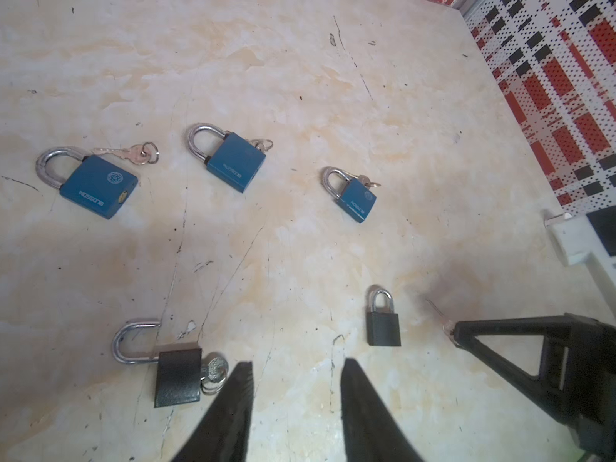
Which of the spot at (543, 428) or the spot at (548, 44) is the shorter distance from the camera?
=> That's the spot at (543, 428).
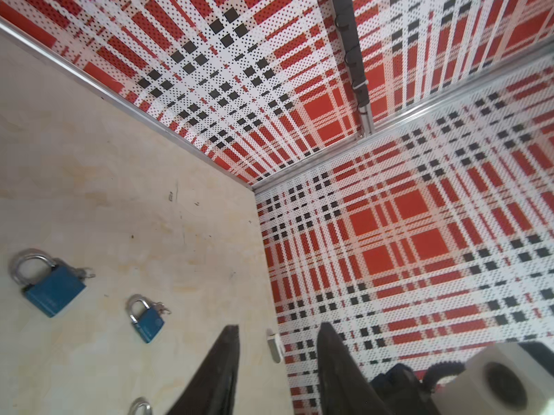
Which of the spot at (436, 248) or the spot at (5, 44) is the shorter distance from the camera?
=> That's the spot at (5, 44).
